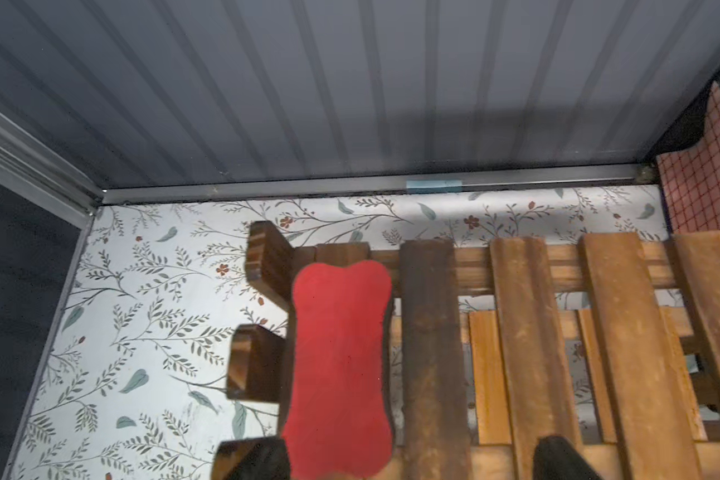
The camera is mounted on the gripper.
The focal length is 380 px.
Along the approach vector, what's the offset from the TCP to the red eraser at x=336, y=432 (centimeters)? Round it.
3 cm.

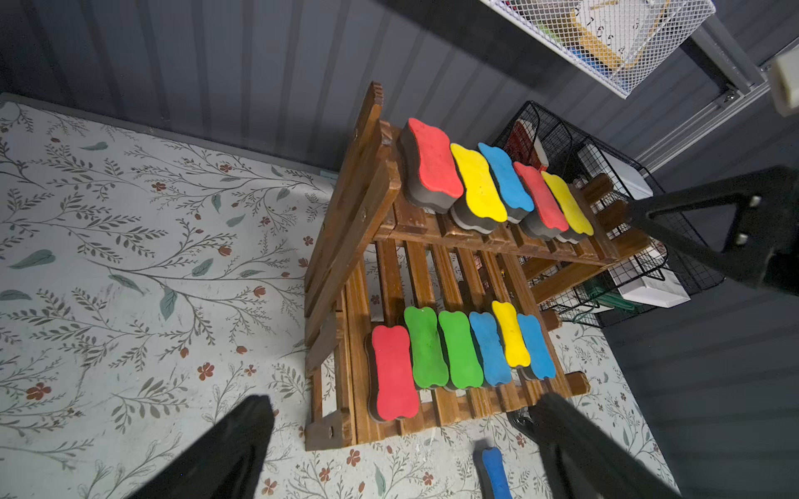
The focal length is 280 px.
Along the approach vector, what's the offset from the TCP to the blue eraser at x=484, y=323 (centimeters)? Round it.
17 cm.

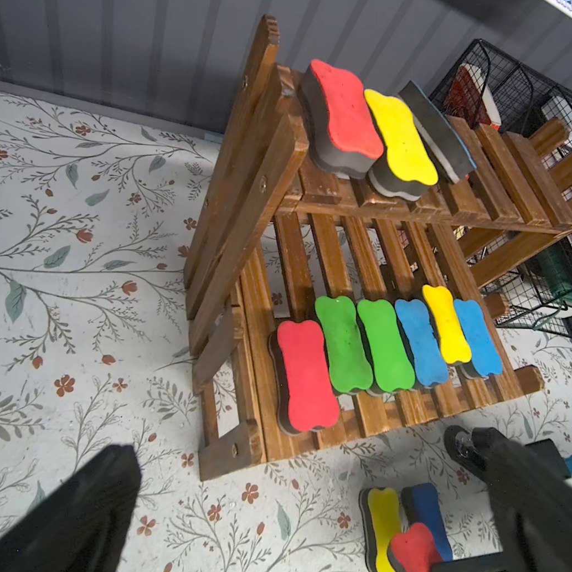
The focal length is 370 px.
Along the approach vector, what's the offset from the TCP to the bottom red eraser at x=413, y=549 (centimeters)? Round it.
11 cm.

